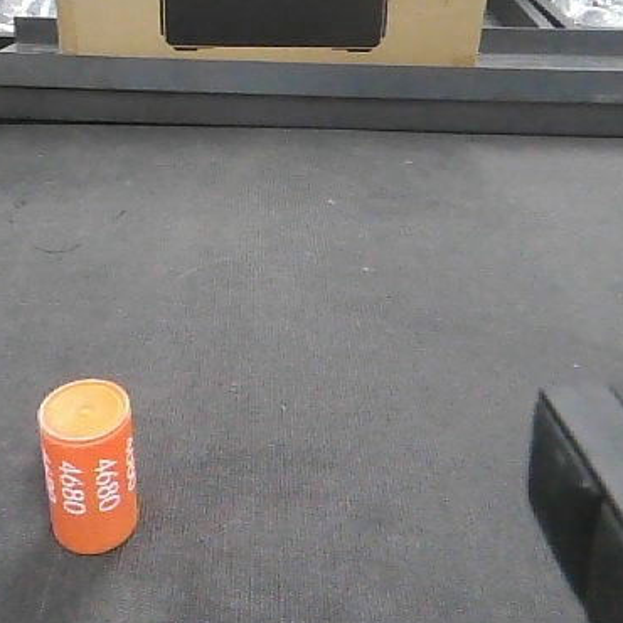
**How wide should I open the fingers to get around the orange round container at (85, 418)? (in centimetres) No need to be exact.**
It measures about 4 centimetres.

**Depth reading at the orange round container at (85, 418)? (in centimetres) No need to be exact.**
The camera is 42 centimetres from the orange round container at (85, 418).

